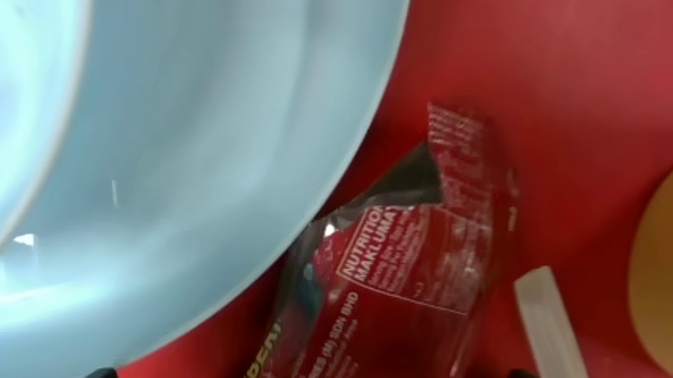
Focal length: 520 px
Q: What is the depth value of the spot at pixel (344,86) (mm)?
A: About 101 millimetres.
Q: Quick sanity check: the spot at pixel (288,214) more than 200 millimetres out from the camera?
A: No.
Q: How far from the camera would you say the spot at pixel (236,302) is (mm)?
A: About 119 millimetres.
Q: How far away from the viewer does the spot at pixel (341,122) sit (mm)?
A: About 100 millimetres.
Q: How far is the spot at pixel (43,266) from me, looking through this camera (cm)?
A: About 10.2 centimetres.
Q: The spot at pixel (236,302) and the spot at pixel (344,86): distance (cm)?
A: About 5.6 centimetres.
